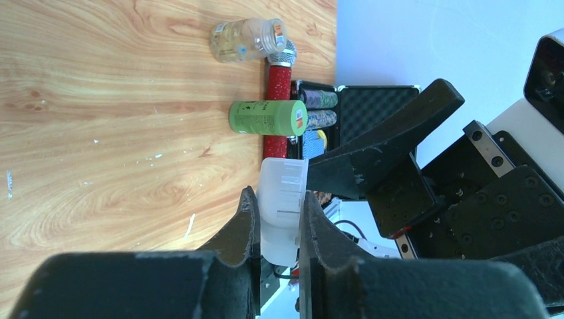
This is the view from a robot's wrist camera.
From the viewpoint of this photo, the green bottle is three hundred ninety-eight millimetres away.
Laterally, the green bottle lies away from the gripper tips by twenty-eight millimetres left.
